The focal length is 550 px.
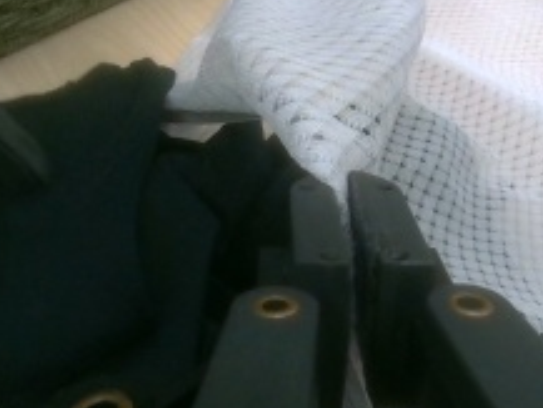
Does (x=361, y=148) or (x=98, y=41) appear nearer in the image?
(x=361, y=148)

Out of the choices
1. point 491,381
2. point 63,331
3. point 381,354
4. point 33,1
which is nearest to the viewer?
point 491,381

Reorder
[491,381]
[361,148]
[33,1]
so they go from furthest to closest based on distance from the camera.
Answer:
[33,1]
[361,148]
[491,381]

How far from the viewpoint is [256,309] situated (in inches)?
2.77

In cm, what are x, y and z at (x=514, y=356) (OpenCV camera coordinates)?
(2.7, 1.7, 6.0)

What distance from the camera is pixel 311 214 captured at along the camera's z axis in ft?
0.302

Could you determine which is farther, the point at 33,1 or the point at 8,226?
the point at 33,1

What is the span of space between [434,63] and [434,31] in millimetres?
44

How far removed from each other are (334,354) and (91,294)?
0.400 feet

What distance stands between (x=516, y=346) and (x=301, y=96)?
102mm

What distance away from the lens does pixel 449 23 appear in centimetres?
32.9

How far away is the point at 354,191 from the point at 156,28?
24.7 centimetres

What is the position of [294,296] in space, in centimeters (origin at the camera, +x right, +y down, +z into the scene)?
(0.3, 1.2, 7.3)

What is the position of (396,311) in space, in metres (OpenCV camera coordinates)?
(0.018, 0.015, 0.078)

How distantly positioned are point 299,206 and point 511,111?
8.72 inches

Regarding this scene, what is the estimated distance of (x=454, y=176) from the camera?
0.237m

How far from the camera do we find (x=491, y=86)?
11.27 inches

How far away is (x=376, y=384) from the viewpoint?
0.080m

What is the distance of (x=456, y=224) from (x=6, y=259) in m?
0.176

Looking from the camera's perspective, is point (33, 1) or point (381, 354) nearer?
point (381, 354)

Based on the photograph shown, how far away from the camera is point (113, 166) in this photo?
20.3cm

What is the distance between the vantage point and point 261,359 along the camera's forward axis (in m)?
0.061

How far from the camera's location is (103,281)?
0.182 meters
